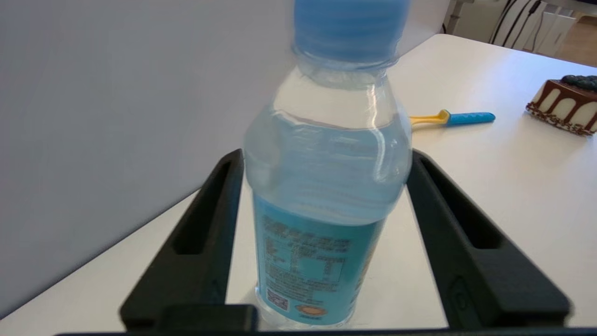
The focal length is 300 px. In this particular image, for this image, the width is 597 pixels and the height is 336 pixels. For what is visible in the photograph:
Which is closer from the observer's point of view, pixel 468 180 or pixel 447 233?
pixel 447 233

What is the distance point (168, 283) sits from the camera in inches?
2.71

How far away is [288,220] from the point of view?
10.3 cm

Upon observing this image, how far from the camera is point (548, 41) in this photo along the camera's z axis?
2657 mm

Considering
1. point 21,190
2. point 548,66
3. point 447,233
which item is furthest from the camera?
point 548,66

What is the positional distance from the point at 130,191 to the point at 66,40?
0.349 feet

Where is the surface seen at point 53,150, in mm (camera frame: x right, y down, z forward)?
(-141, -12, 168)

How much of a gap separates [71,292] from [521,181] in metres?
0.394

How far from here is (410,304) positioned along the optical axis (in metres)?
0.201

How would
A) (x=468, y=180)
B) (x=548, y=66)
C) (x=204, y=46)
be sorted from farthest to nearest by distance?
(x=548, y=66)
(x=468, y=180)
(x=204, y=46)

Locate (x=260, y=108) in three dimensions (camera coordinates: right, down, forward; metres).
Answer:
(-0.043, -0.063, 0.300)

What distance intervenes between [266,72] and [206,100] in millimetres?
71

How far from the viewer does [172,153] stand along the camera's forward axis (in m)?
0.237

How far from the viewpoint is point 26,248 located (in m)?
0.179

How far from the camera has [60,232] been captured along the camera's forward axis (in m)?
0.191

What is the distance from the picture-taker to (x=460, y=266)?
79 mm

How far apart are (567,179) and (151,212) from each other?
1.303 ft

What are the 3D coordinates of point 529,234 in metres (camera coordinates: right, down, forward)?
(0.191, 0.052, 0.251)

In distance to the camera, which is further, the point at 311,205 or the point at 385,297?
the point at 385,297

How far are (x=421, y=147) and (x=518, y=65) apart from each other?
0.353 metres

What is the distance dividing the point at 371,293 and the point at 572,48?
4078 millimetres

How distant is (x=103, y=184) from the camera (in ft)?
0.659

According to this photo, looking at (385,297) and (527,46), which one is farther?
(527,46)
